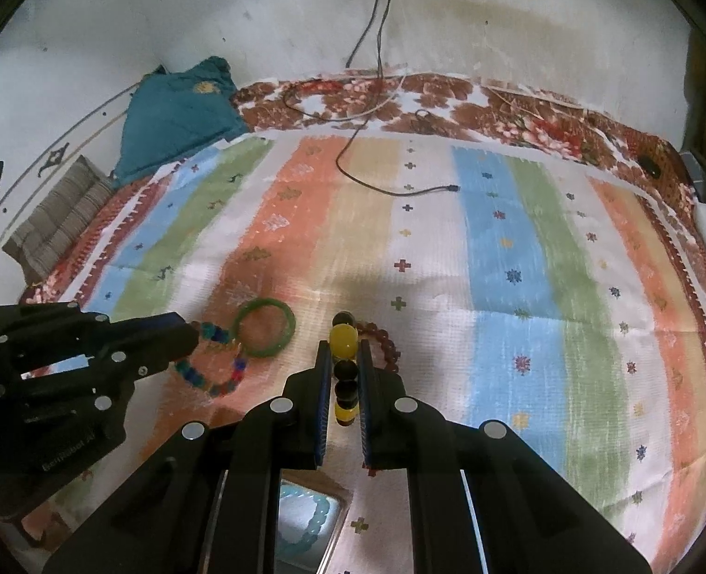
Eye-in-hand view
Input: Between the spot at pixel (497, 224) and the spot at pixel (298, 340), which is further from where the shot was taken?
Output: the spot at pixel (497, 224)
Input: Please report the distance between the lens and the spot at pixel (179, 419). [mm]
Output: 237 mm
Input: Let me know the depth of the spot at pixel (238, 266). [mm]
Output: 360 mm
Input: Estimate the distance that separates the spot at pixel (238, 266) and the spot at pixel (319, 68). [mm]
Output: 781 mm
